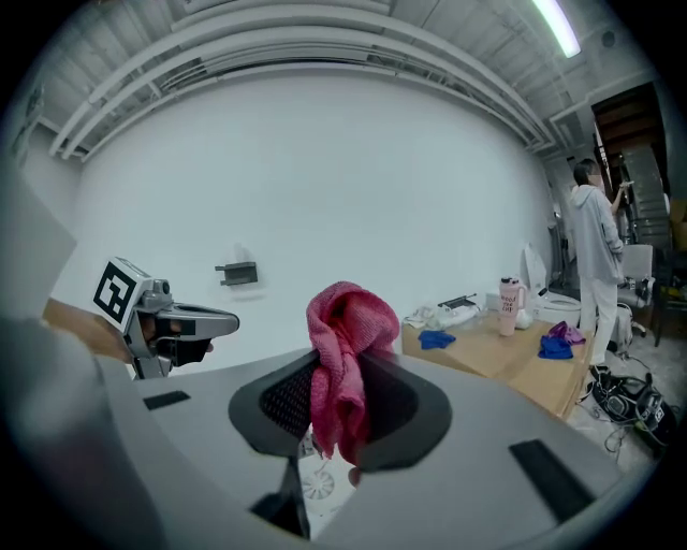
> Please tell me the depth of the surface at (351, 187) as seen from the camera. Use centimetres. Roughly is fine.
Roughly 79 centimetres from the viewpoint.
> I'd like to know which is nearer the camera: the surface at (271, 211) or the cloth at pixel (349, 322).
That's the cloth at pixel (349, 322).
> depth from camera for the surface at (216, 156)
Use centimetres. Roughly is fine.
Its depth is about 63 centimetres.
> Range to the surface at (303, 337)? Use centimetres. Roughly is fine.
It's 77 centimetres away.
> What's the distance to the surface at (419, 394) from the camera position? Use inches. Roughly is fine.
Close to 2 inches.
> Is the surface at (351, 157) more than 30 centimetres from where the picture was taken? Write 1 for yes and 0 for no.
1
